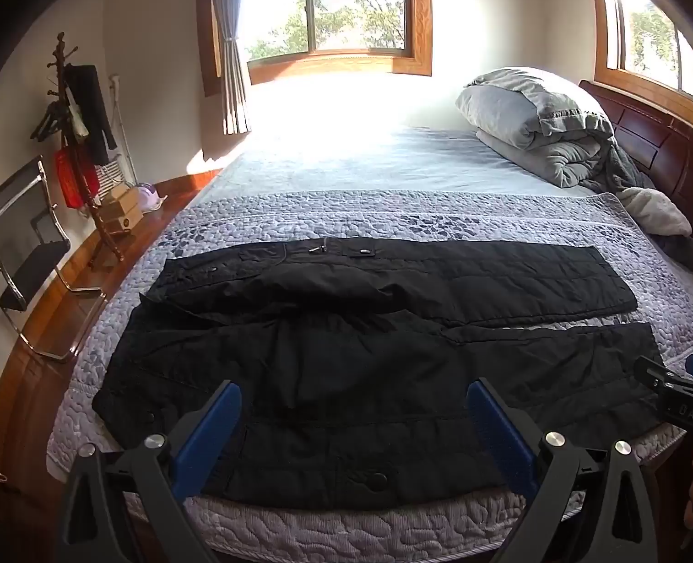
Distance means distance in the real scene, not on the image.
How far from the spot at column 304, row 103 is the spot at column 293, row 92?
approximately 124 millimetres
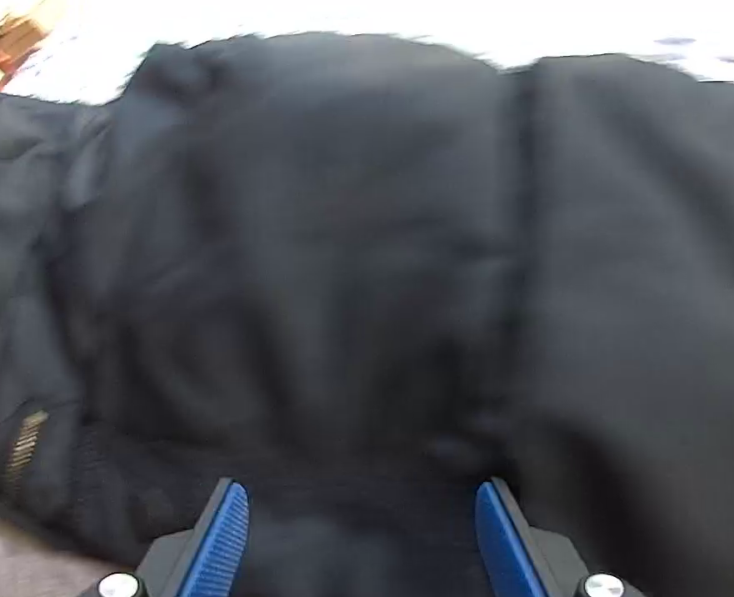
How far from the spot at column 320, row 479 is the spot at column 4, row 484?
approximately 156 millimetres
